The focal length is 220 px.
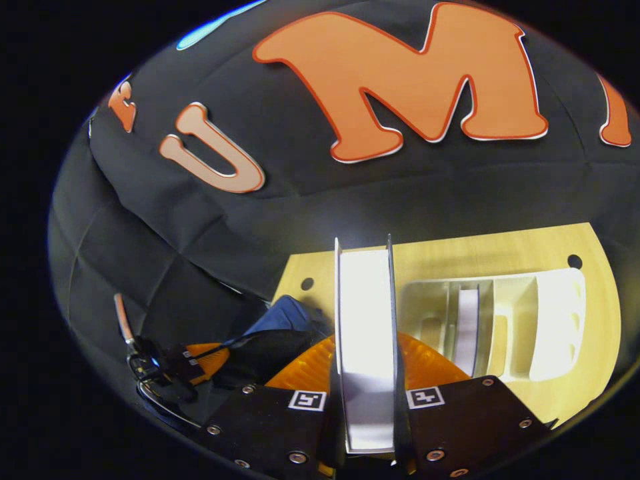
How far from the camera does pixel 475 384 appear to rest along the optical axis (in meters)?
0.049

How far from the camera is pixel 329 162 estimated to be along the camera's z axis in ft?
1.177

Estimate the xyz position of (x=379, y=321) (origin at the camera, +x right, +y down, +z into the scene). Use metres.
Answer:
(0.033, 0.054, 0.111)

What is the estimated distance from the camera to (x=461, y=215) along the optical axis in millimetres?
418

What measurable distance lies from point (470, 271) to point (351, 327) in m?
0.498

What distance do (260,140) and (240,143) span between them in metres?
0.045

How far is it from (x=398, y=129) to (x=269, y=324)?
0.599 m

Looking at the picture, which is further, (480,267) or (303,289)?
(303,289)

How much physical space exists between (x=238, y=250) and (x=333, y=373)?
2.376ft

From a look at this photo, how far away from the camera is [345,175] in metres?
0.384

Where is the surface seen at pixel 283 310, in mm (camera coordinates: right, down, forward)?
(-108, 216, 554)

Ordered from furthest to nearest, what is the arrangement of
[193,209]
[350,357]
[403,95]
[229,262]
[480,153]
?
[229,262] → [193,209] → [480,153] → [403,95] → [350,357]

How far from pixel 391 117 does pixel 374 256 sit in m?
0.239

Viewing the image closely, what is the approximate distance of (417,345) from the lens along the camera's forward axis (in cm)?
10.0

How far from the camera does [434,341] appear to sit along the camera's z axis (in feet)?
1.285

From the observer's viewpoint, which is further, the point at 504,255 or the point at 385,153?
the point at 504,255

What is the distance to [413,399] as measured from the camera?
0.175 ft

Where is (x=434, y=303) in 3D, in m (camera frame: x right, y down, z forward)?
(0.243, 0.159, 0.395)

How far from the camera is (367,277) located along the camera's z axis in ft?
0.417

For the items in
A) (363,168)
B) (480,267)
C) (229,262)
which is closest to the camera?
(363,168)

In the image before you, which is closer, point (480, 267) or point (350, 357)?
point (350, 357)

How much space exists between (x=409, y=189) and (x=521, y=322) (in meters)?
0.408

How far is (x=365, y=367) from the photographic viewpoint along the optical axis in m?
0.099
